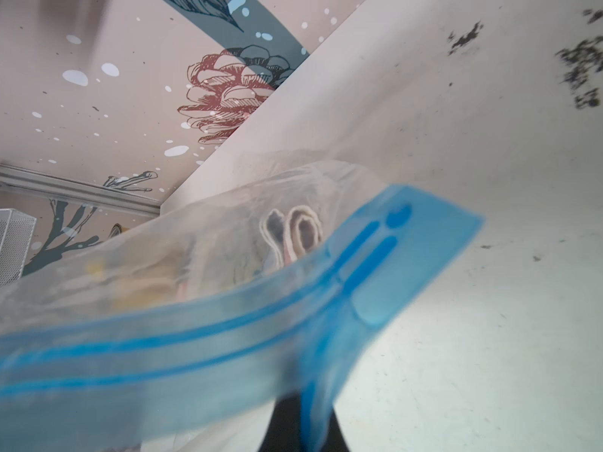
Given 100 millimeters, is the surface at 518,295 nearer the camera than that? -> no
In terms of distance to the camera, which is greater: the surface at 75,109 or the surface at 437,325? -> the surface at 75,109
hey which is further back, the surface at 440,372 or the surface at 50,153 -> the surface at 50,153
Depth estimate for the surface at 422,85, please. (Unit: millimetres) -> ~248 millimeters
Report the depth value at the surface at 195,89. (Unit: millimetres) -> ~456 millimeters
